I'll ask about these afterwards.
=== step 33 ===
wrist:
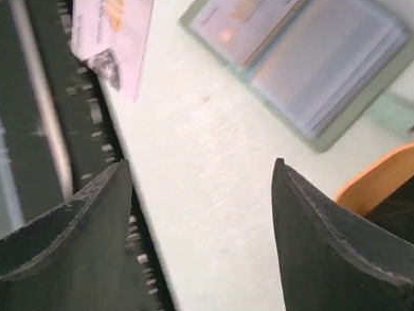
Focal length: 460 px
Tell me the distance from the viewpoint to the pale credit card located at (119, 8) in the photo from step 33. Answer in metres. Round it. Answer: about 0.22 metres
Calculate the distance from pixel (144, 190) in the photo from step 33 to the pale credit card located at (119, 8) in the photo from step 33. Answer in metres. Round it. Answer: about 0.20 metres
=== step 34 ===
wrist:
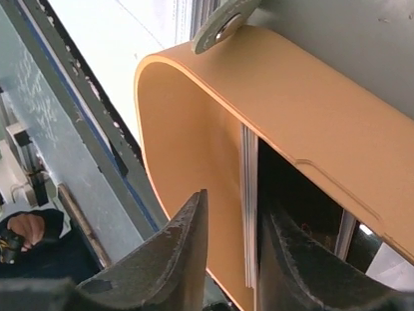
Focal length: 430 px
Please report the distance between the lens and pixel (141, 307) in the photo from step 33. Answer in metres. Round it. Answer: about 0.38 metres
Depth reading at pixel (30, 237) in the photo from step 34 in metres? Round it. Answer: about 1.05 metres
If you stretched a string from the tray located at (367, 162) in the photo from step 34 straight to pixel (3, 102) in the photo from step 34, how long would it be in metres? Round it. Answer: about 0.94 metres
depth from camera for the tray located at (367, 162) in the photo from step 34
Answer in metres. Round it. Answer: about 0.10 metres
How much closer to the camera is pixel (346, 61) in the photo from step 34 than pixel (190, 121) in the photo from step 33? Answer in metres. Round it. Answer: 0.24 metres
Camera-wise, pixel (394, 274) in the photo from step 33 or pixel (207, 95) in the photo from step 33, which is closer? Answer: pixel (394, 274) in the photo from step 33
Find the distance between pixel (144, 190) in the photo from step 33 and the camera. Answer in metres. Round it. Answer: about 0.39 metres
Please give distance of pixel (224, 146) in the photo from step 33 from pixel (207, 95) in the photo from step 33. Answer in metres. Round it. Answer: about 0.04 metres
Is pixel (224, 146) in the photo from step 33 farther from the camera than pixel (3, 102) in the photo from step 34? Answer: no
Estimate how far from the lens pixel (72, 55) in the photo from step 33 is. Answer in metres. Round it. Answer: about 0.43 metres
